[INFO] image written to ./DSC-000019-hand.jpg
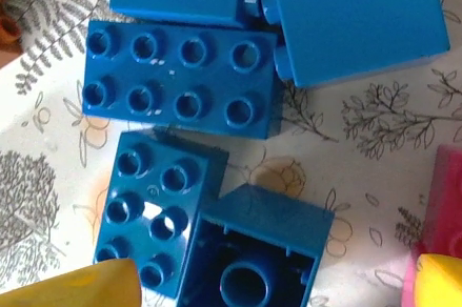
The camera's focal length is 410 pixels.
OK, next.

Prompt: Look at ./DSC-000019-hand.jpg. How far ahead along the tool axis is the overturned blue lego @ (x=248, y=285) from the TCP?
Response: About 1.0 centimetres

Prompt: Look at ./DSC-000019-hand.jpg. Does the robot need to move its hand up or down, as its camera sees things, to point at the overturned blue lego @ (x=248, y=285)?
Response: Down

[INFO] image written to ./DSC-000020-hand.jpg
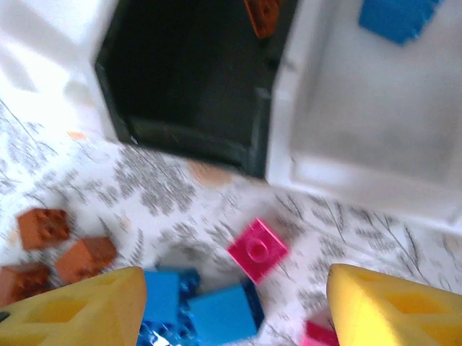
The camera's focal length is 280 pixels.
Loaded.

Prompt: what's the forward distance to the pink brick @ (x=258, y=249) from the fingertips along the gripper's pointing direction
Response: About 7.9 centimetres

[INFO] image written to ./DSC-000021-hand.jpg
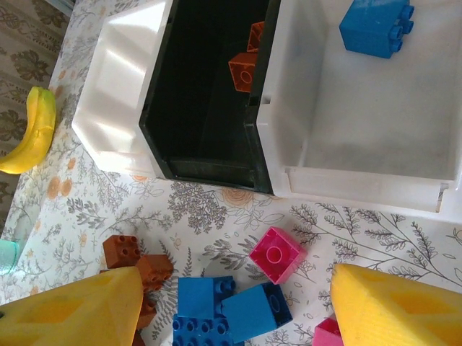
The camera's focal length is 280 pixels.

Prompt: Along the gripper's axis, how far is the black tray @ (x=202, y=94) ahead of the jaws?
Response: About 24.3 centimetres

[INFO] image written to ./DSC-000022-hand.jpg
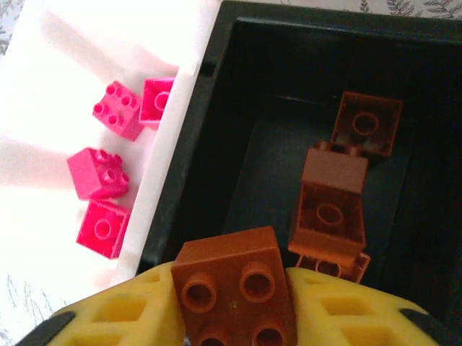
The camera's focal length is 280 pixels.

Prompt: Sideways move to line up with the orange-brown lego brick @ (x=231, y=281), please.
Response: 0.2 centimetres left

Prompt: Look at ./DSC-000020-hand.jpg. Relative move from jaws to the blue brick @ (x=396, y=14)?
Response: 10.8 centimetres right, then 8.9 centimetres up, then 14.2 centimetres forward

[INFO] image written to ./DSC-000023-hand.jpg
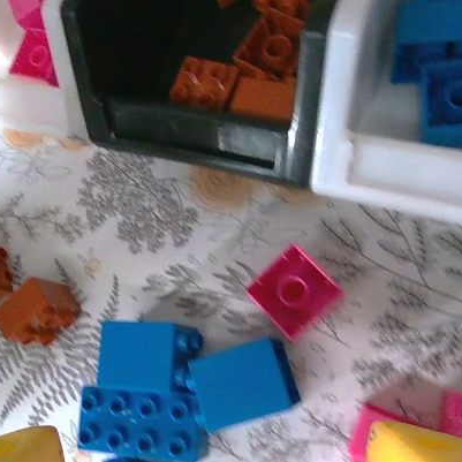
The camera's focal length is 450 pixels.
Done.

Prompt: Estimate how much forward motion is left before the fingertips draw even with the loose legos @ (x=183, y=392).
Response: About 9.7 centimetres

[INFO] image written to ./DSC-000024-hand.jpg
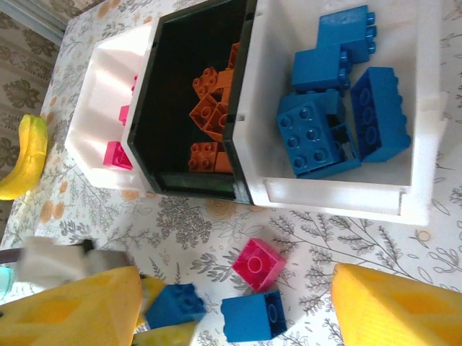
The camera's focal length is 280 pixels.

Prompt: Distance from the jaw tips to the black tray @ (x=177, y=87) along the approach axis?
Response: About 25.3 centimetres

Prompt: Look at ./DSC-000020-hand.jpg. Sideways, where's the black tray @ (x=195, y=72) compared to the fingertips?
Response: 3.3 centimetres left

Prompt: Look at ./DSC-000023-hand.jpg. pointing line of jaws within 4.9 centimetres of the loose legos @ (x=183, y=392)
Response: No

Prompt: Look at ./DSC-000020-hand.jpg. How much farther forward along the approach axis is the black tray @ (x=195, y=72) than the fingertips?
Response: About 19.1 centimetres

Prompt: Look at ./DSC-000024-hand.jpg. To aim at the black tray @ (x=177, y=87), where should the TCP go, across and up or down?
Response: 6.1 centimetres left, then 2.6 centimetres up

